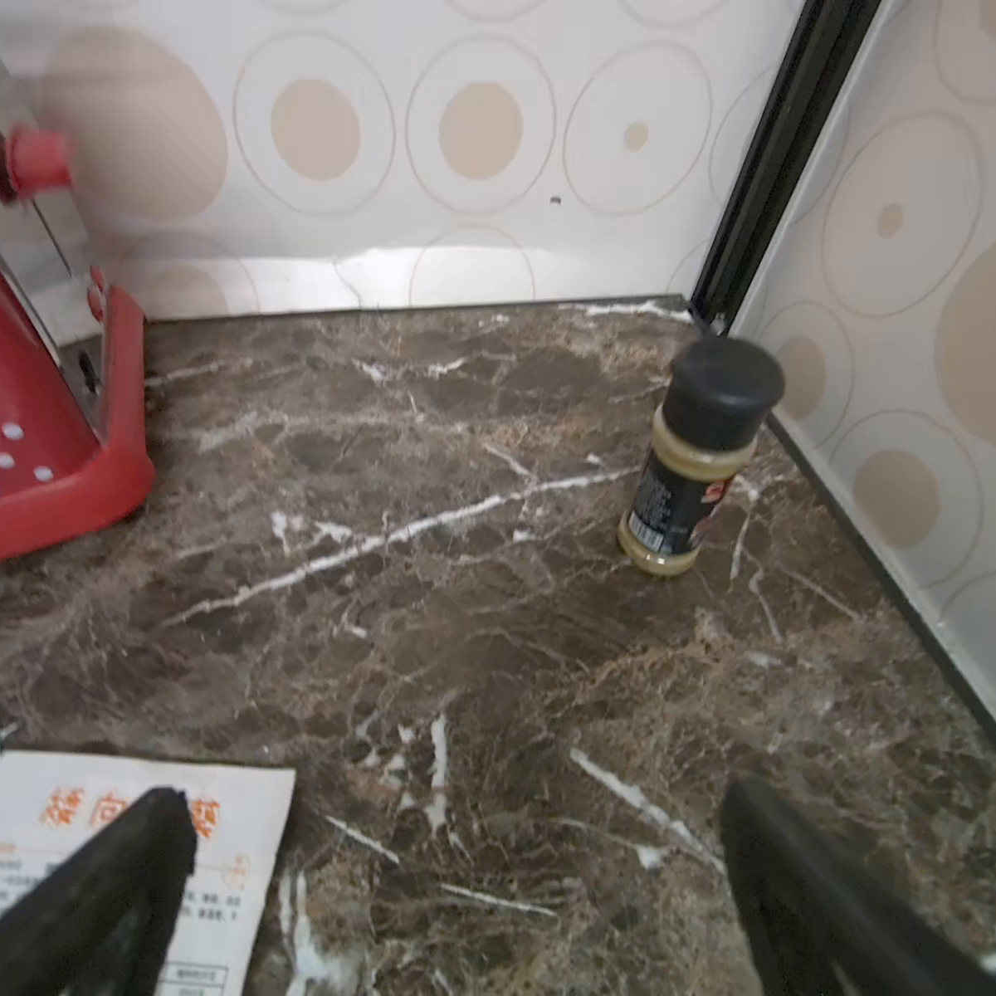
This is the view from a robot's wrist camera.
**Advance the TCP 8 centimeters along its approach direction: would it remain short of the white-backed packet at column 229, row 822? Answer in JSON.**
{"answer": false}

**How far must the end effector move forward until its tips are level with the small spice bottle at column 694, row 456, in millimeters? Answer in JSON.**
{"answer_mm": 143}

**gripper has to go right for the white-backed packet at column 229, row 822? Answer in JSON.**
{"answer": false}

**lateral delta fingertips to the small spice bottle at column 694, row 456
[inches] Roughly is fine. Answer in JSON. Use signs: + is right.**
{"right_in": 4}

